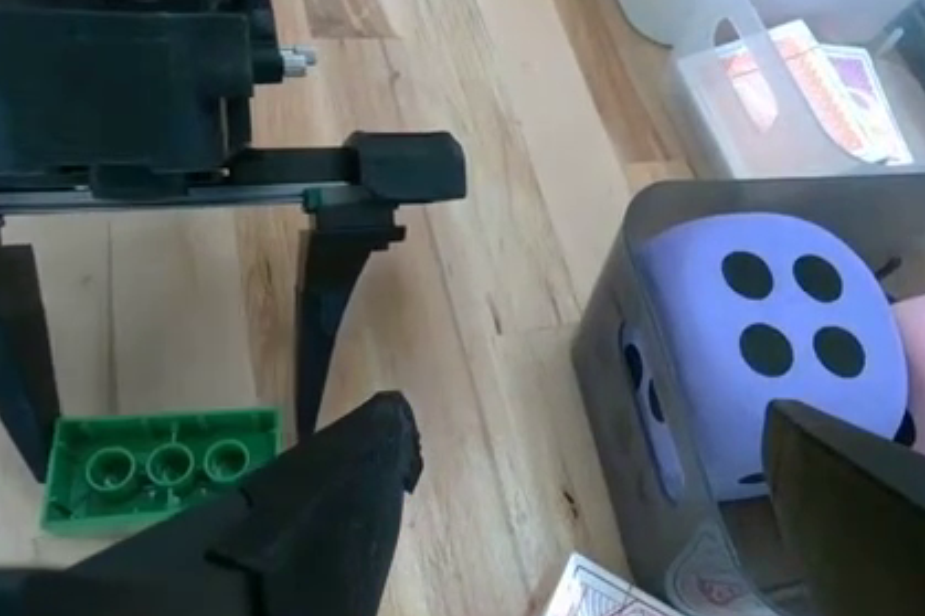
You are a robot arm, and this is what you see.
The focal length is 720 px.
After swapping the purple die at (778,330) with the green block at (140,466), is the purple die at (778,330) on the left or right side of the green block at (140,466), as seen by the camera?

left

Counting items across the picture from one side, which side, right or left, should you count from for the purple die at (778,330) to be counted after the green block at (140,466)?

left

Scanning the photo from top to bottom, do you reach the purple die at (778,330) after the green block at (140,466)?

no

